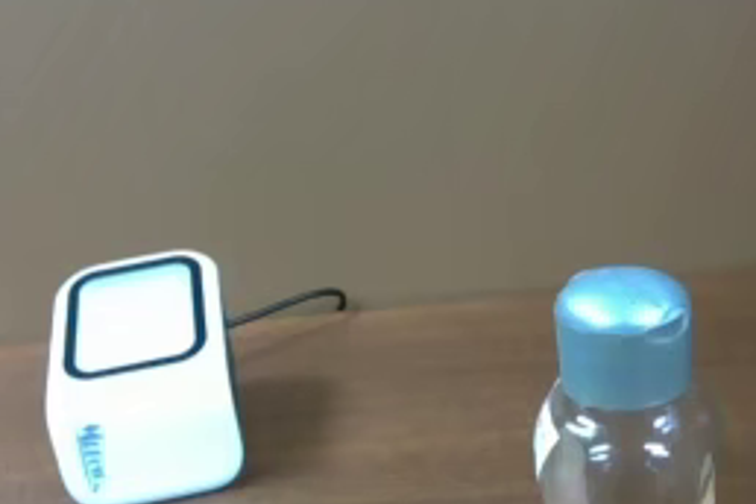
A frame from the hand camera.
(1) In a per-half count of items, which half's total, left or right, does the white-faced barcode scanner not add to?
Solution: Right
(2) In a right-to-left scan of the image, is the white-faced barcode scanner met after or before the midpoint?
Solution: After
